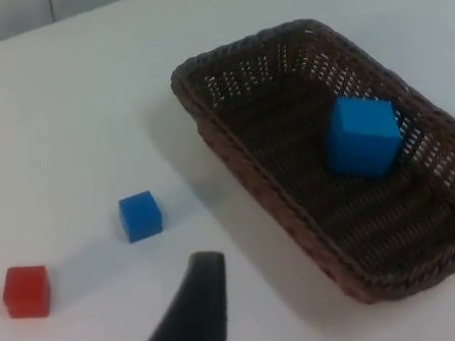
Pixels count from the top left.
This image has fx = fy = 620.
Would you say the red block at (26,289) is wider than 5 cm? nope
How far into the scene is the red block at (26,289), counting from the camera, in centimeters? 46.4 cm
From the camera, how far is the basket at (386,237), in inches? 20.7 in
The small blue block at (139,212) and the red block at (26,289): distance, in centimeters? 10.7 cm
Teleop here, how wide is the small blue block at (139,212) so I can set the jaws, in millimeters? 32 mm
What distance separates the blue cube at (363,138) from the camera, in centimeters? 54.0 cm
